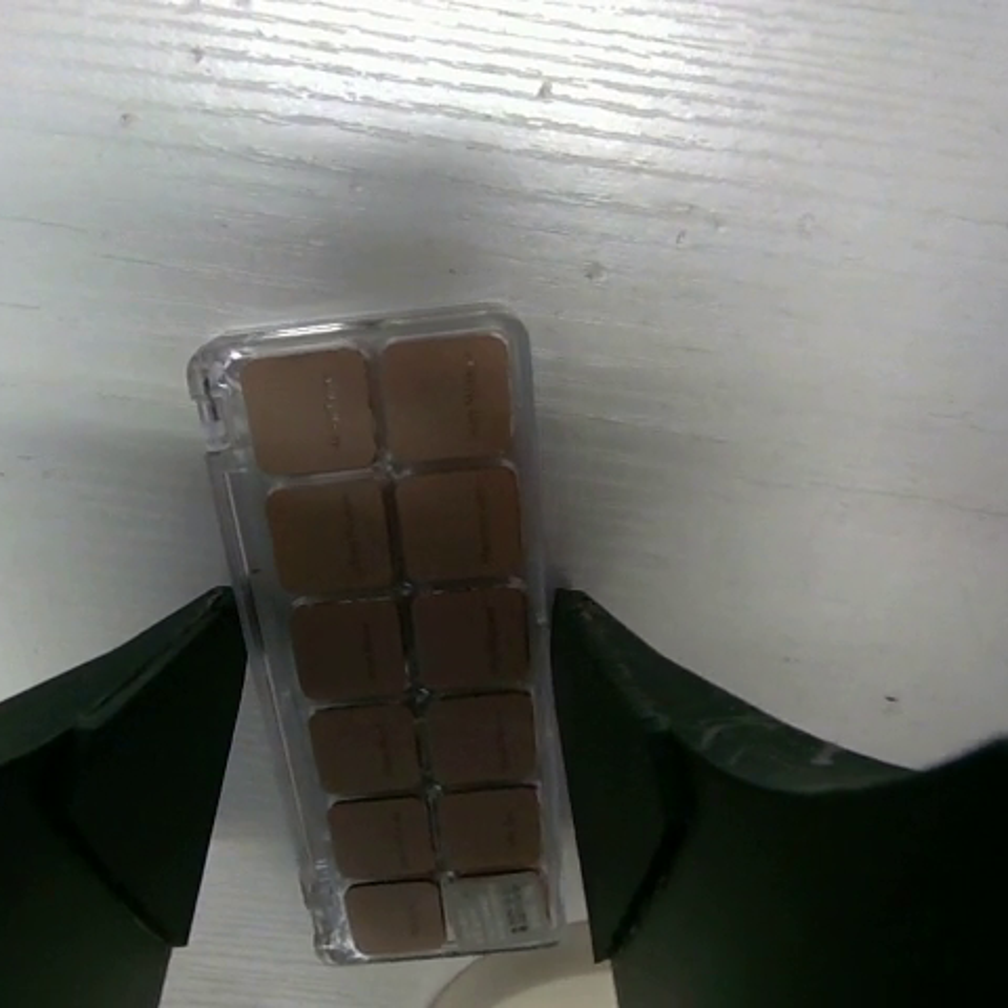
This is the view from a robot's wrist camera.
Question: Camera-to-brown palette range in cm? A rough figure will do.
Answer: That's 14cm.

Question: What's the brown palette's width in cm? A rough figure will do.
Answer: It measures about 5cm.

